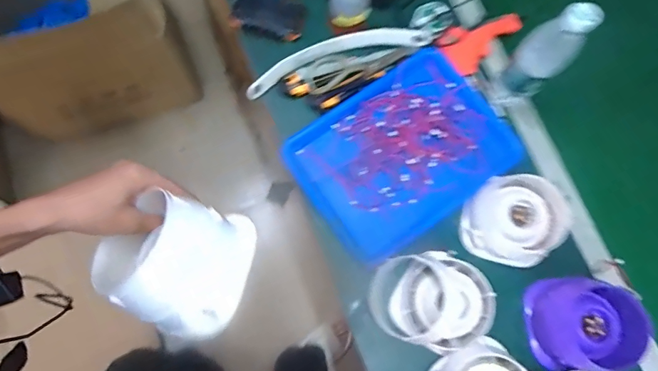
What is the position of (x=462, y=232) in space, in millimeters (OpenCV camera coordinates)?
(210, 74, 675)

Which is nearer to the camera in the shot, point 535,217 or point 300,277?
point 535,217

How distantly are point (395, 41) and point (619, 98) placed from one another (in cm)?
65.9

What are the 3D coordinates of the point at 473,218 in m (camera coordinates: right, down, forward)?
(0.224, 0.052, 0.667)

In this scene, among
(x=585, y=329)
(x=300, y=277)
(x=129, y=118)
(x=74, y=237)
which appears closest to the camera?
(x=585, y=329)

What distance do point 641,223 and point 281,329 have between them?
982 mm

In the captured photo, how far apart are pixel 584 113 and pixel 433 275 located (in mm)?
755

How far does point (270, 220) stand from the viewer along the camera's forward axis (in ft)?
4.793

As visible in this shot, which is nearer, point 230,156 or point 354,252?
point 354,252

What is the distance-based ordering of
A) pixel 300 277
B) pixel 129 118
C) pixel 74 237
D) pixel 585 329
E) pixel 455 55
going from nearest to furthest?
pixel 585 329 < pixel 455 55 < pixel 74 237 < pixel 300 277 < pixel 129 118

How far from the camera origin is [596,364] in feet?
1.950

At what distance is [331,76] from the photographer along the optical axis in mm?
734

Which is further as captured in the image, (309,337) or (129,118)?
(129,118)

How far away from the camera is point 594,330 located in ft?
1.974

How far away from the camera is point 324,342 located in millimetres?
1264

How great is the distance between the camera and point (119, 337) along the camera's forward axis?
0.978 metres

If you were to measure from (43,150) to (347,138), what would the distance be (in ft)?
4.207

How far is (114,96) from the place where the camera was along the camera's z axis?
53.33 inches

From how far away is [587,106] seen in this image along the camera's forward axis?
3.574 ft

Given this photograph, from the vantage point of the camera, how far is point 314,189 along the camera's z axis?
69.5 cm

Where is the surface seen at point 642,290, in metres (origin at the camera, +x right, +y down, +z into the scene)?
(0.772, 0.257, 1.053)

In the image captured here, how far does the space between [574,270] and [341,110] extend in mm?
445

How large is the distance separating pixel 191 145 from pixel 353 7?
985 millimetres
